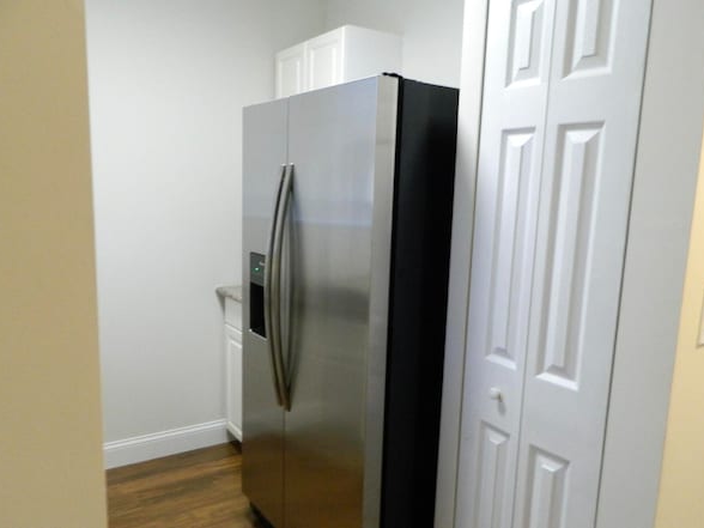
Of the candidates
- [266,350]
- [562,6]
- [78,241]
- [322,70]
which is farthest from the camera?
[322,70]

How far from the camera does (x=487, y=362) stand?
155 centimetres

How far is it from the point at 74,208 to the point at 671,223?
3.54 feet

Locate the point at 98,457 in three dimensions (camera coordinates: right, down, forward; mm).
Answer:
(-301, 231, 636)

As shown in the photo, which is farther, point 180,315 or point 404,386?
point 180,315

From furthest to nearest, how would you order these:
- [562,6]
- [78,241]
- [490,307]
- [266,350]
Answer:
[266,350]
[490,307]
[562,6]
[78,241]

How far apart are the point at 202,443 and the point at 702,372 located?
2642mm

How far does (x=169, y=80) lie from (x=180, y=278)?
104cm

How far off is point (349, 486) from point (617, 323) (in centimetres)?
99

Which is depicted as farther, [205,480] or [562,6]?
[205,480]

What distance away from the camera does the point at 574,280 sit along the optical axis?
1.29 metres

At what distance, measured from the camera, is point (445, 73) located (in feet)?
8.06

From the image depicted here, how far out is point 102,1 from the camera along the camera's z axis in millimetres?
2566

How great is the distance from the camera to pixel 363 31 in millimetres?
2554

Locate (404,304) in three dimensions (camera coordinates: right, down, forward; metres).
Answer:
(0.16, 0.13, 1.64)

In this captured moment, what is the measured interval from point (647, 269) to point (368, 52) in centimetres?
188

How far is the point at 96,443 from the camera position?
0.63m

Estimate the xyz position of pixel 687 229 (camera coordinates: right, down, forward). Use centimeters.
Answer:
(67, -7, 106)

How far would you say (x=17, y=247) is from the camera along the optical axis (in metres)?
0.56

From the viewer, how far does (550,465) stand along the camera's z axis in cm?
138

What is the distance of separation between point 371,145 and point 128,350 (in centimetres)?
195

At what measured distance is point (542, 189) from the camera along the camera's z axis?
135cm

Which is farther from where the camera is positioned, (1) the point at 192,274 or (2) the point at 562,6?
(1) the point at 192,274
